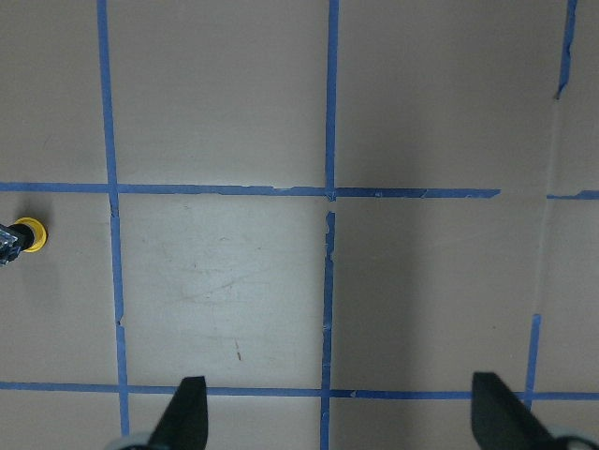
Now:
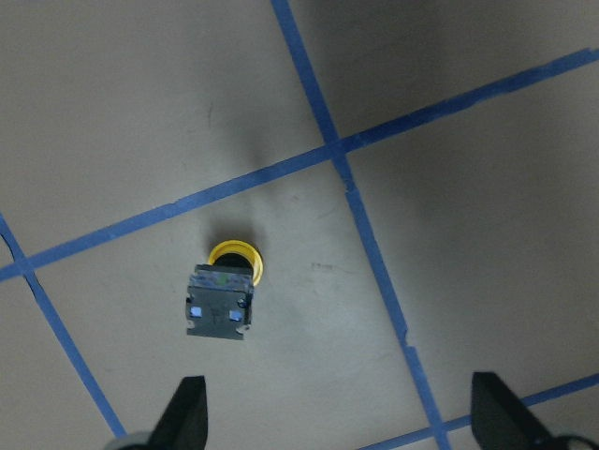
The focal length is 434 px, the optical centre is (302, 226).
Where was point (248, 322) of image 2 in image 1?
[0, 262]
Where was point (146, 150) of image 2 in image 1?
[2, 146]
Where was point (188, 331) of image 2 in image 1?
out of view
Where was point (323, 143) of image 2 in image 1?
[106, 183]
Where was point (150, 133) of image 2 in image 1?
[7, 138]
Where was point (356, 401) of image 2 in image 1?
[76, 352]
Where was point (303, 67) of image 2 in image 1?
[108, 137]
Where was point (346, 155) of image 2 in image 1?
[118, 195]
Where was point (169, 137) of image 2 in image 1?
[18, 144]
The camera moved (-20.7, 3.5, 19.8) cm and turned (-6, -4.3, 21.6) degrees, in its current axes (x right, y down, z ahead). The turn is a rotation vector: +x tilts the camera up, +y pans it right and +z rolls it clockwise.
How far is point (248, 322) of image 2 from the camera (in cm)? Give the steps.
Match in image 1: (0, 262)
Lens distortion: small
With the camera's turn undone = (0, 262) rotated by (6, 4.3, -21.6) degrees = (73, 313)
Shift in x = 73 - 248 = -175 px
Pixels from centre = 73 - 302 = -229 px
Depth = (focal length * move right - pixels from centre * move ahead) / shift = (434 * (-20.7) - (-229) * 19.8) / (-175) = (-8983.8 - (-4534.2)) / (-175) = -4449.6 / (-175) = 25.4 cm
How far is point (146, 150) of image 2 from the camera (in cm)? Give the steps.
Match in image 1: (2, 146)
Lens distortion: small
With the camera's turn undone = (2, 146) rotated by (6, 4.3, -21.6) degrees = (28, 211)
Shift in x = 28 - 146 = -118 px
Pixels from centre = 28 - 302 = -274 px
Depth = (focal length * move right - pixels from centre * move ahead) / shift = (434 * (-20.7) - (-274) * 19.8) / (-118) = (-8983.8 - (-5425.2)) / (-118) = -3558.6 / (-118) = 30.2 cm
